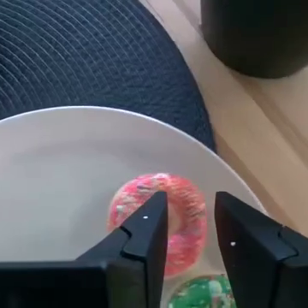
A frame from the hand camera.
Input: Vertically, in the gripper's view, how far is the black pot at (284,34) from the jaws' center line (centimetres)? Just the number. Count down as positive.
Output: -6.3
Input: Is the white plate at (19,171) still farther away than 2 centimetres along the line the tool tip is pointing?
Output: yes
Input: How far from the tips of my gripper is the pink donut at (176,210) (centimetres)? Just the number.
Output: 2.0
